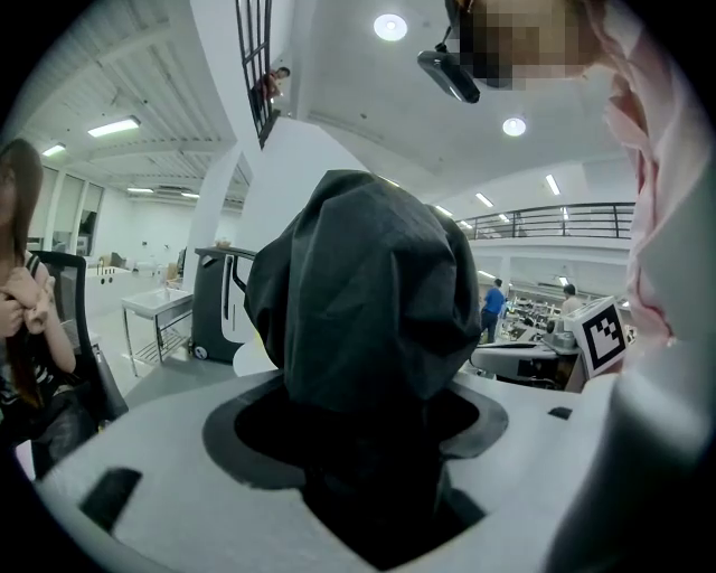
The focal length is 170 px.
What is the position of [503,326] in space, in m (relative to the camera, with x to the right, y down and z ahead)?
(3.885, 1.102, 3.585)

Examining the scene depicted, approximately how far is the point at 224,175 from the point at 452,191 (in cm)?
788.4

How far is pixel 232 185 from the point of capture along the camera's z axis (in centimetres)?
308.3

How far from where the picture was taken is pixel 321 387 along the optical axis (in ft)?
0.22

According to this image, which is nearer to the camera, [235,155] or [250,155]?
[235,155]

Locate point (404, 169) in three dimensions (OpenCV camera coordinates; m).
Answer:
(1.930, -4.761, 6.033)

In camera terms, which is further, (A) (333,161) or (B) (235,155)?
(A) (333,161)

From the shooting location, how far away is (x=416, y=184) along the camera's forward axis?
6682 mm

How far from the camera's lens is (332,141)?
2.56m

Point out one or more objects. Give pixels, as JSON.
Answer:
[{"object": "umbrella", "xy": [369, 291]}]

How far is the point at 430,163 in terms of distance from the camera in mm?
5279

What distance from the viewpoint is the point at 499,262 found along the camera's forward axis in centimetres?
416.2

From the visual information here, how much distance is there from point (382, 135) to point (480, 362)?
6.89 metres

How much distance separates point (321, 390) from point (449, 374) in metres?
0.06

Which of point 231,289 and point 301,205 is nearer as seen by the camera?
point 231,289

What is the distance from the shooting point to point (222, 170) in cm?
137.2

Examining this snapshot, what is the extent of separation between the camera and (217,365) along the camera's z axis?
1.17 meters

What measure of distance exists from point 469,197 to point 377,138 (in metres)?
4.50
